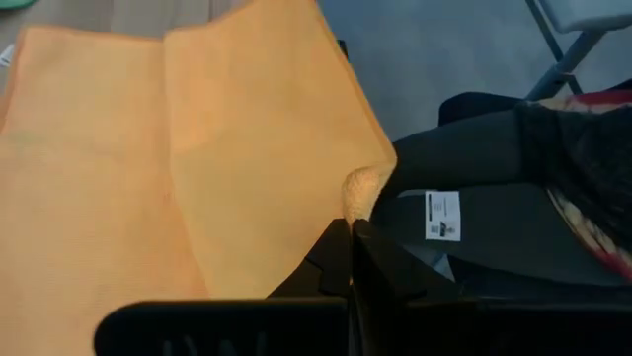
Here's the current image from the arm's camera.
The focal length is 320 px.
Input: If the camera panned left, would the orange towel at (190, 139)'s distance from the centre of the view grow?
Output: no
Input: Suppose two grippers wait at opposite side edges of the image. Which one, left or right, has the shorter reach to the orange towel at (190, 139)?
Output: left
